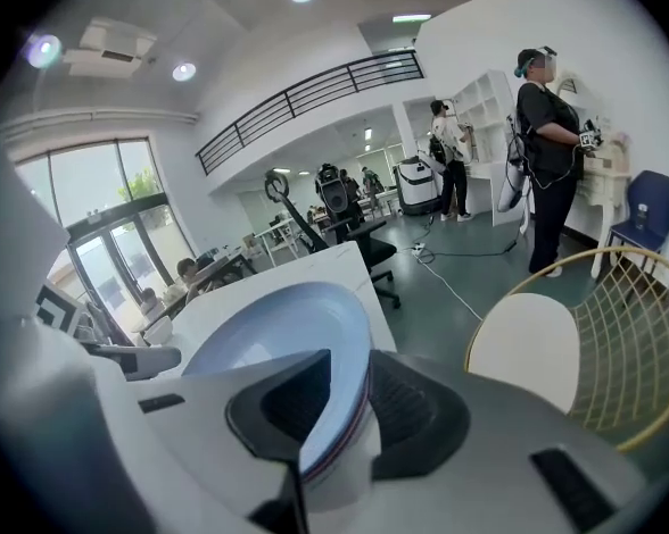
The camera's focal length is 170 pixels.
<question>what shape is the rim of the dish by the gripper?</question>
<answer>round, looks oval from this angle</answer>
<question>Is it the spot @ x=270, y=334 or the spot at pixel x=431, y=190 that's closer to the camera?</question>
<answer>The spot @ x=270, y=334.</answer>
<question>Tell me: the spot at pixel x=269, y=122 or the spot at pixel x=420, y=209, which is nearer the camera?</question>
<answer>The spot at pixel x=420, y=209.</answer>
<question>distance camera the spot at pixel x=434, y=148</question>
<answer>Around 1.84 m.</answer>
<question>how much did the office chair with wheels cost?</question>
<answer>i can't tell its price from the photo.</answer>
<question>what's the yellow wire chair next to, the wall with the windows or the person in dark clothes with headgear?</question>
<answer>it's nearer the person in dark clothes with headgear.</answer>
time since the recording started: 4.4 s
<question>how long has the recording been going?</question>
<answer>it's been going for 4.4 s.</answer>
